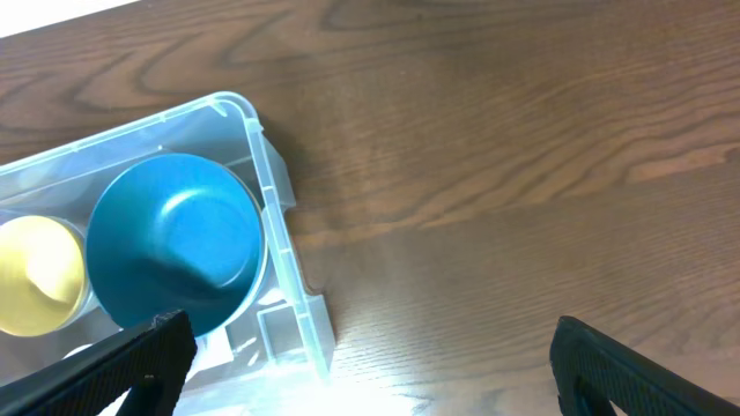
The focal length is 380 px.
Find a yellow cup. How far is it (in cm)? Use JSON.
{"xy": [44, 287], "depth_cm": 39.7}
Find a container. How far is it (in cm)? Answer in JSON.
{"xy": [275, 346], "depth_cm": 41.2}
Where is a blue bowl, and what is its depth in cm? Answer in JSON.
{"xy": [176, 247], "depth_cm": 39.6}
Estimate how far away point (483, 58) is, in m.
0.42
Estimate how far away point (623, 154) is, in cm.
39.5
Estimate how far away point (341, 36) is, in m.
0.44
